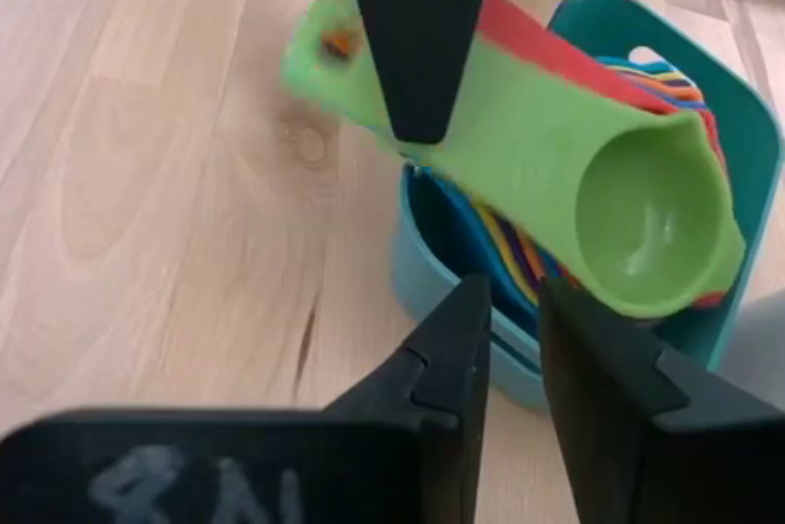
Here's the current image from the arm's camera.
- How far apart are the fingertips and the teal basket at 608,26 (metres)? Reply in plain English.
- The separation between the fingertips and the teal basket at 608,26 measures 0.160 metres.
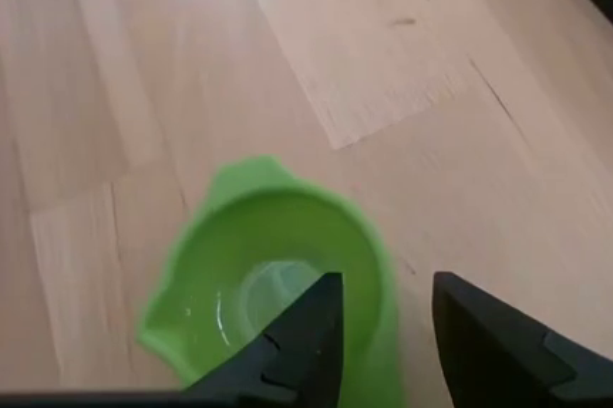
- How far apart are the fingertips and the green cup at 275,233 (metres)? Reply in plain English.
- The separation between the fingertips and the green cup at 275,233 measures 0.038 metres.
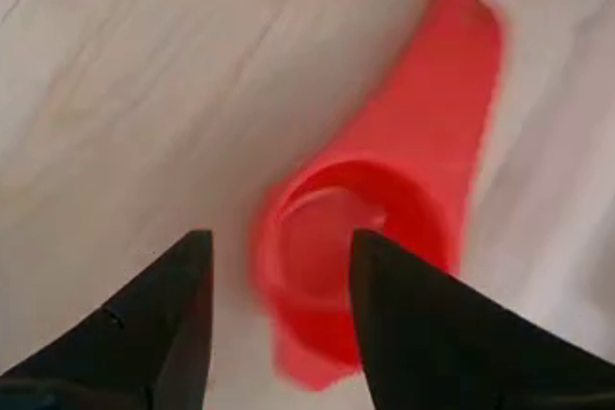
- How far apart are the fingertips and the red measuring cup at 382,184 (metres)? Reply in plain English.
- The separation between the fingertips and the red measuring cup at 382,184 measures 0.096 metres.
